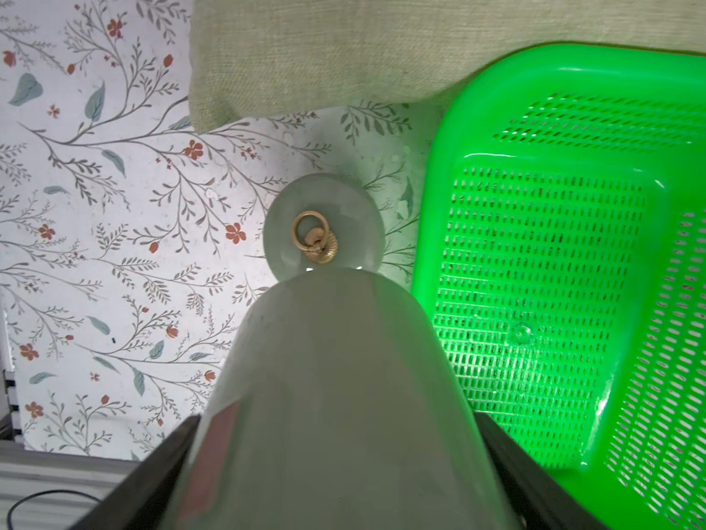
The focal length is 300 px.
Camera-wise, the spot at (536, 291) or the bright green basket at (538, 69), which is closer?
the bright green basket at (538, 69)
Quick one: the spot at (641, 188) or the spot at (54, 433), which is farther out from the camera?
the spot at (54, 433)
Ranking the spot at (103, 473) and the spot at (632, 274) by distance from the camera, which comes out farther?
the spot at (103, 473)
What's the depth to the spot at (174, 298), in centimetres?
approx. 28.5 centimeters
distance camera the spot at (390, 201)
Report lengths in centimetres.
approx. 26.6 centimeters
Calculate the distance from the spot at (174, 298) to the bright green basket at (538, 69). Report lengths in centimetres.
approx. 32.5 centimeters
